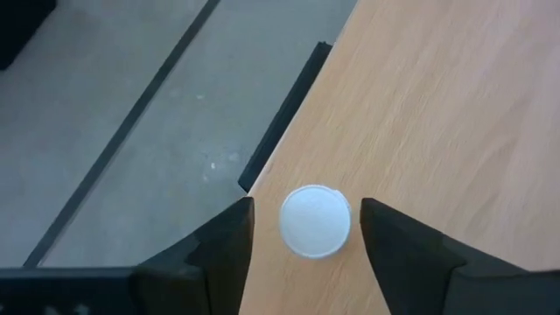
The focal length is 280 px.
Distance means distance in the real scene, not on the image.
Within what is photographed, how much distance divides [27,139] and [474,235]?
2077mm

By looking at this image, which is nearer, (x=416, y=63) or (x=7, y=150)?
(x=416, y=63)

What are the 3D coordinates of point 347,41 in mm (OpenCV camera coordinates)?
(44, -81, 192)

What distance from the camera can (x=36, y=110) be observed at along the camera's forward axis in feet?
5.28

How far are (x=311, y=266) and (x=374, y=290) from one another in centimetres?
3.4

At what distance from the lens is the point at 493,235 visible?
14.1 cm

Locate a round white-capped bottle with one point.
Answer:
(316, 221)

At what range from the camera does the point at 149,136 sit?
139.5cm

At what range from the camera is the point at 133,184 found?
1.34 metres

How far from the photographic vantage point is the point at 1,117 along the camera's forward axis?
5.399ft

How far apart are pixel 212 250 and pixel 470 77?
178 millimetres

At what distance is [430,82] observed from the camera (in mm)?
171

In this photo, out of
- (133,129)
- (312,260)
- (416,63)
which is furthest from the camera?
(133,129)

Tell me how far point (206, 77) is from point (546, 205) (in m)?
1.45

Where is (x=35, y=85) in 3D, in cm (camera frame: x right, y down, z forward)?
(-147.4, -44.7, 167.2)

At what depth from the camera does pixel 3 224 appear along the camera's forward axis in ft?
4.67

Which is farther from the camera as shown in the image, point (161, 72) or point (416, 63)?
point (161, 72)

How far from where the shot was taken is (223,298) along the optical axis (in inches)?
2.74
